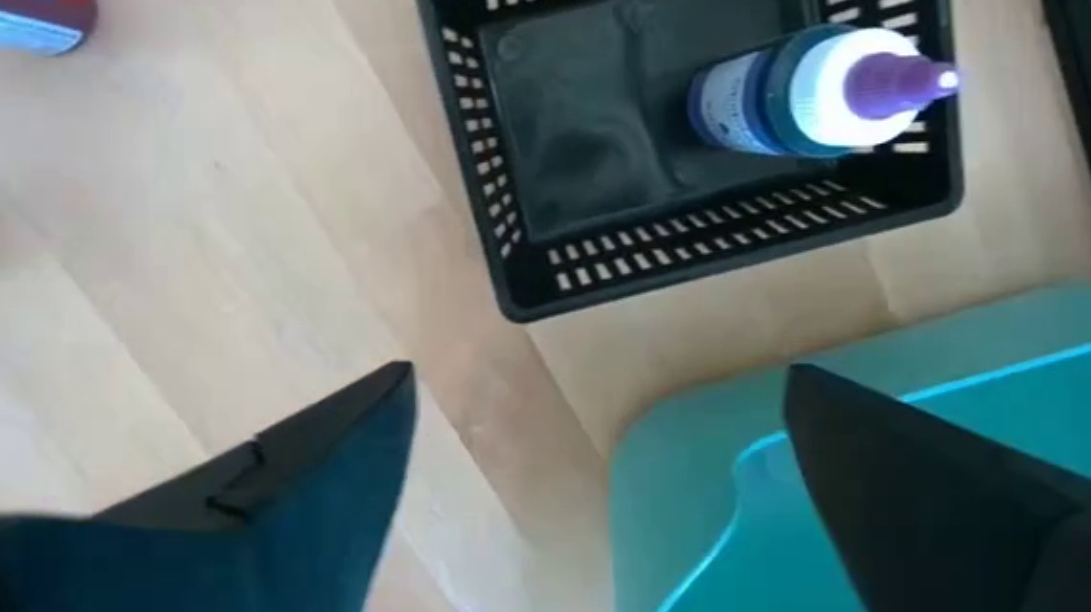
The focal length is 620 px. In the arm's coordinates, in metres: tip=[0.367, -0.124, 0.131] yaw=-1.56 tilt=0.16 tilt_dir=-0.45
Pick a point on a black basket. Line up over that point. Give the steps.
Black basket: at (686, 127)
Where the gripper would land: (558, 275)
Offset right in the image ≈ 0.053 m
Offset up in the image ≈ 0.050 m
Image right, in the arm's axes = (cos(yaw), sin(yaw)) = (cos(-1.56), sin(-1.56)) = (0.011, -1.000)
Image up, in the arm's axes = (-sin(yaw), cos(yaw)) = (1.000, 0.011)
Move = offset right × image right + offset up × image up = 0.053 × (0.011, -1.000) + 0.050 × (1.000, 0.011) = (0.051, -0.052) m
Goal = tip + move = (0.367, -0.124) + (0.051, -0.052) = (0.418, -0.176) m
Distance to move = √(0.051² + (-0.052)²) = 0.073 m
Lined up before the move (within 0.02 m)? 0.073 ≥ 0.02, so no
